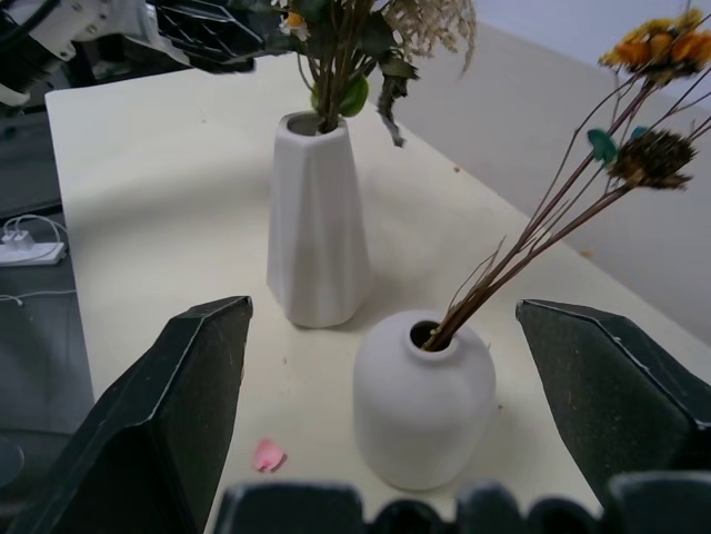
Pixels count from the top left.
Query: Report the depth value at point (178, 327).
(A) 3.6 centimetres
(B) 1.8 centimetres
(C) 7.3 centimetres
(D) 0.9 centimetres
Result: C
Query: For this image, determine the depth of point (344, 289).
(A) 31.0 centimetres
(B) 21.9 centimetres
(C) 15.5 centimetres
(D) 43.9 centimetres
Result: A
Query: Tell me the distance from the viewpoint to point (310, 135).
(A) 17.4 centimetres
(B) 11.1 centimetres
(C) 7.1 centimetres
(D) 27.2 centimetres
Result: D
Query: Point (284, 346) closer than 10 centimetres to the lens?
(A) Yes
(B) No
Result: B
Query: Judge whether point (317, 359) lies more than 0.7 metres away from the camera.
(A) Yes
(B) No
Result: B
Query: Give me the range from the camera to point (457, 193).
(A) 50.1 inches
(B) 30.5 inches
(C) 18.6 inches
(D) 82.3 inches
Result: C
